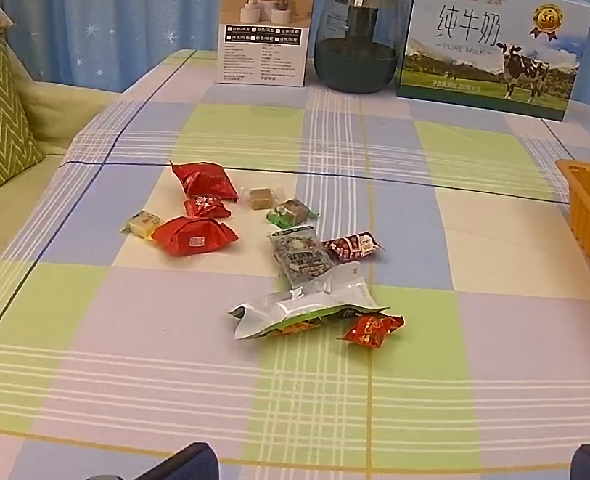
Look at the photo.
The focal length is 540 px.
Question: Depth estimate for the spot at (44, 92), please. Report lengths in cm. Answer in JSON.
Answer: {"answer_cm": 129.1}

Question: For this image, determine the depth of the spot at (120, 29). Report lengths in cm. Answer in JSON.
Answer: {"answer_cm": 129.6}

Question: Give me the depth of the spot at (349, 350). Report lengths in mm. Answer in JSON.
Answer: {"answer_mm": 385}

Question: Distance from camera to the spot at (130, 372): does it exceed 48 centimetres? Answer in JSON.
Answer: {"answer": false}

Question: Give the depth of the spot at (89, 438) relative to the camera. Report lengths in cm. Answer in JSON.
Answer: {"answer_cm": 31.6}

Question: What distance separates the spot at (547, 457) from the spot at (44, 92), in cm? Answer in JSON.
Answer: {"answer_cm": 139.6}

